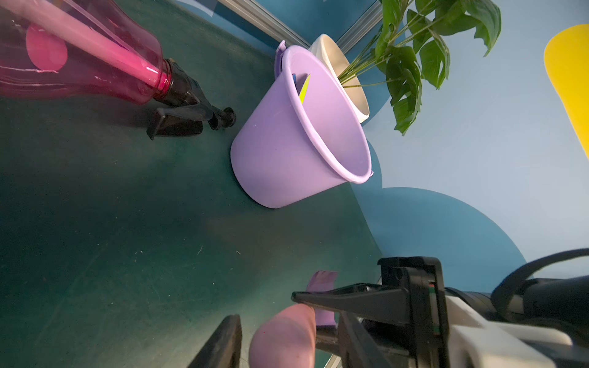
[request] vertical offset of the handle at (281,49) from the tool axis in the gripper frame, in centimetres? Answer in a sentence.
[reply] The TCP, moving up or down in the end effector's frame to center on the handle at (281,49), needs to go 13.2 cm up.
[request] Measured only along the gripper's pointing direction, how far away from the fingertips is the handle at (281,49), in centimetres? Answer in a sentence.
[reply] The gripper's remaining advance to be level with the handle at (281,49) is 27.0 cm.
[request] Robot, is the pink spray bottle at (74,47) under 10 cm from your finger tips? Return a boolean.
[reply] false
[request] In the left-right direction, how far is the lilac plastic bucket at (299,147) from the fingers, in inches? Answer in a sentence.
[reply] Measured sideways from the fingers, the position of the lilac plastic bucket at (299,147) is 0.4 in to the right.
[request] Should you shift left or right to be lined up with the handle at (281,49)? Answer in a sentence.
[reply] Aligning the TCP with the handle at (281,49) requires a shift to the left.
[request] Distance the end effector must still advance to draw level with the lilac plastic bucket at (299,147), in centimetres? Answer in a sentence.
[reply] To be level with the lilac plastic bucket at (299,147), the gripper must still advance 19.5 cm.
